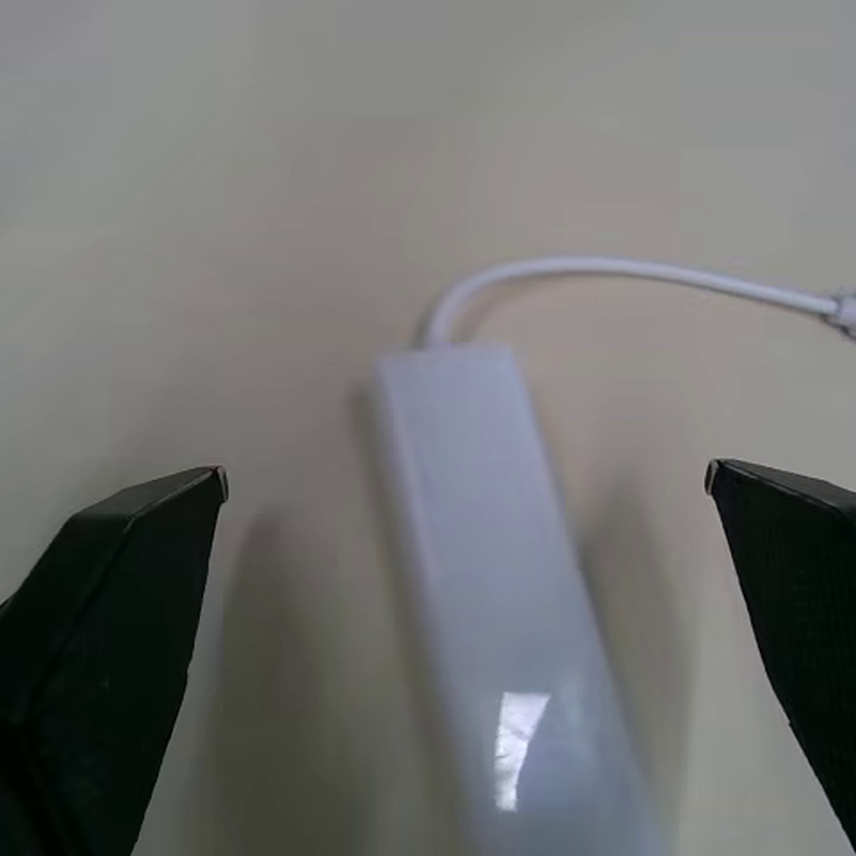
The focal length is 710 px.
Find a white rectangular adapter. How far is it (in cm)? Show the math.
Location: (453, 462)
Edges: (425, 629), (586, 589)
Span in pixels = sqrt((586 - 425)^2 + (629 - 589)^2) = 166 px
Actual span ≈ 2.6 cm
Distance from the camera = focal length * actual span / span in pixels = 710 * 2.6 / 166 = 11.1 cm
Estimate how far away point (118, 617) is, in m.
0.066
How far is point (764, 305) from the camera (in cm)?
15.4
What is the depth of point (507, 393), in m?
0.122
